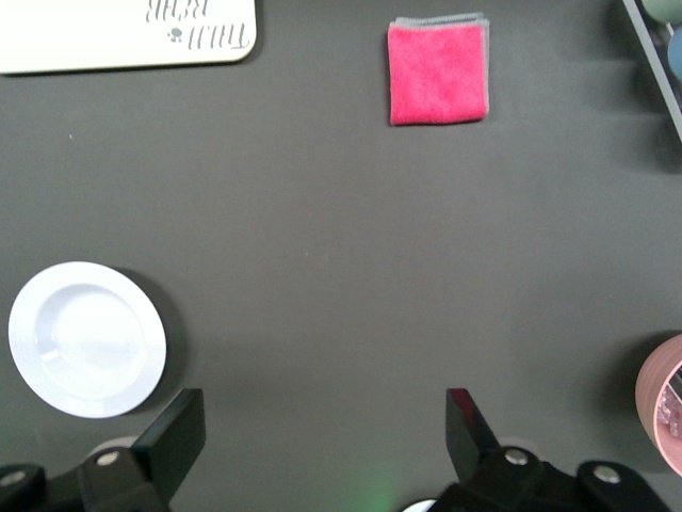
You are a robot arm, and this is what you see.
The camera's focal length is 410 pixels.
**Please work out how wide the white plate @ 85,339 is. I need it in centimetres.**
Roughly 22.5 centimetres

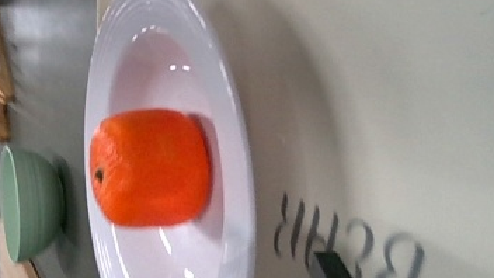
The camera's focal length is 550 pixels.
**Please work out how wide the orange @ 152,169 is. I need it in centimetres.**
Roughly 6.3 centimetres

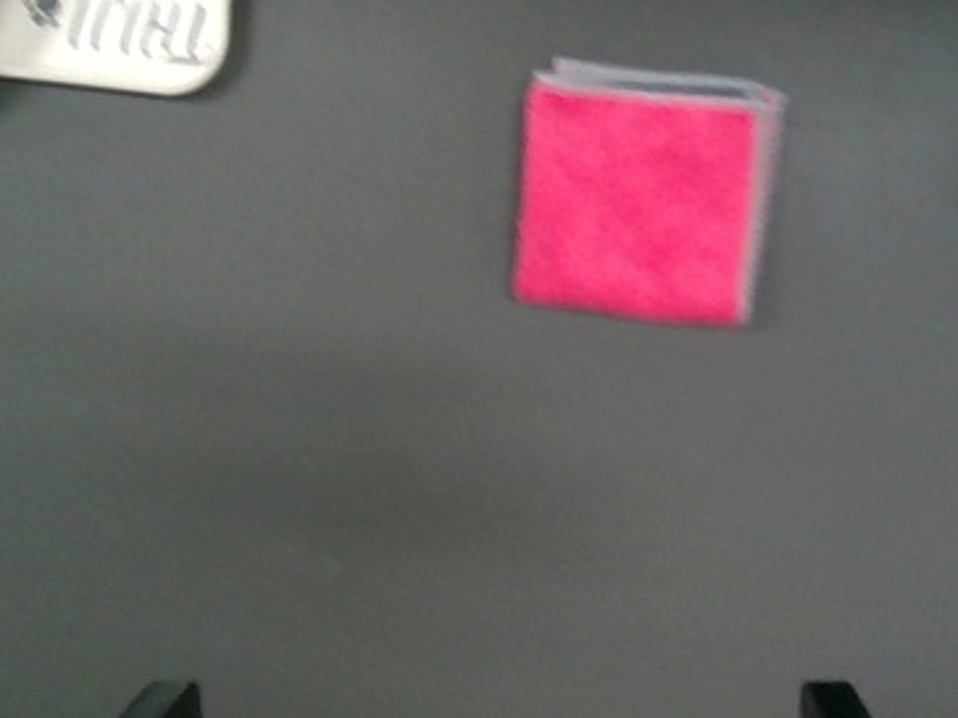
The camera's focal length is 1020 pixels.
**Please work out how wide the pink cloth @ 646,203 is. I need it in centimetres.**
Roughly 12.2 centimetres

